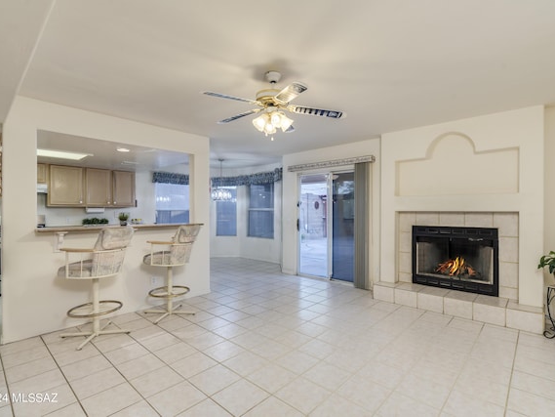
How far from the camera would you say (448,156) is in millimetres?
3965

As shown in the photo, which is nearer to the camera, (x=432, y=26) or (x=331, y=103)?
(x=432, y=26)

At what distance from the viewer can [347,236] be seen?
5.19m

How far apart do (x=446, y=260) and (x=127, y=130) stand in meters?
4.55

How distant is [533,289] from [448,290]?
892 mm

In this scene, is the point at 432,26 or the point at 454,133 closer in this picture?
the point at 432,26

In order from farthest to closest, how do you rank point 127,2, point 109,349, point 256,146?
point 256,146 → point 109,349 → point 127,2

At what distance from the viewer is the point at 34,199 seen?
3.07 metres

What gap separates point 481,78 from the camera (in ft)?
8.23

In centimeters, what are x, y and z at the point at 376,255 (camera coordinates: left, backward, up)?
(-160, -472, -76)

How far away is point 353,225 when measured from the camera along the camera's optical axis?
16.7ft

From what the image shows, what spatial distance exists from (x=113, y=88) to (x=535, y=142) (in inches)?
173

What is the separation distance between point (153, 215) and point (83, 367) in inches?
187

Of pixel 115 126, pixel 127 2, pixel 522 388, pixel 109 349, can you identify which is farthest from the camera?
pixel 115 126

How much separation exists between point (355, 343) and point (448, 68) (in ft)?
8.48

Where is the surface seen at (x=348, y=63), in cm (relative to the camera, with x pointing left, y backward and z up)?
(-56, -228, 113)

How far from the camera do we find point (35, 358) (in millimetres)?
2631

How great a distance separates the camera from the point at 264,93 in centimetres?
236

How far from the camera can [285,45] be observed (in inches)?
79.7

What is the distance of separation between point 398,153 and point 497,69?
6.35 feet

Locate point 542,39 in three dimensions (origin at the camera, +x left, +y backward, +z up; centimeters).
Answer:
(-178, -192, 113)

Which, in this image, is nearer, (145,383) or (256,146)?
(145,383)

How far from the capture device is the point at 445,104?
3.13 metres
